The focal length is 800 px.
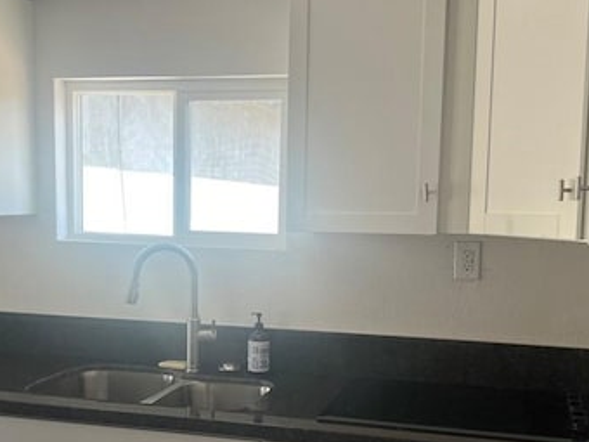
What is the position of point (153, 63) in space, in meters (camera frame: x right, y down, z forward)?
(-0.47, -0.52, 2.67)

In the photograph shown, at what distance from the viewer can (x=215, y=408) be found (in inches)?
96.7

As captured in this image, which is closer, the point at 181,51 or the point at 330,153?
the point at 330,153

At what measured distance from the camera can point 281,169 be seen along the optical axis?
8.69ft

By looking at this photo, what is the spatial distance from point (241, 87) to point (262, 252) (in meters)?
0.55

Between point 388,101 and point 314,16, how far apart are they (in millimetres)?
313

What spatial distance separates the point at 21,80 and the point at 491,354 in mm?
1776

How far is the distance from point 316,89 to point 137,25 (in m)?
0.78

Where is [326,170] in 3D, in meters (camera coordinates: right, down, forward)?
(0.09, -0.14, 2.24)

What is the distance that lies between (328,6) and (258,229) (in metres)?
0.80

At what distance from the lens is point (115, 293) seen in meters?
2.73

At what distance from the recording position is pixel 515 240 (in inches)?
94.2

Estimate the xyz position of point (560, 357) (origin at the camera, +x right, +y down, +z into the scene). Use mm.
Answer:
(776, 403, 2358)

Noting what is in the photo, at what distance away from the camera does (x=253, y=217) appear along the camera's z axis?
2699 millimetres

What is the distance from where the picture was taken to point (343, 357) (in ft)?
8.24

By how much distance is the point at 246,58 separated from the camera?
2.58 meters

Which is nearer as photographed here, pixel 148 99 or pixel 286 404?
pixel 286 404

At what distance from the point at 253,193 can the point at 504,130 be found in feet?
3.05

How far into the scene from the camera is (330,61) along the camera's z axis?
2228 mm

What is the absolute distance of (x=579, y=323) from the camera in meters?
2.36
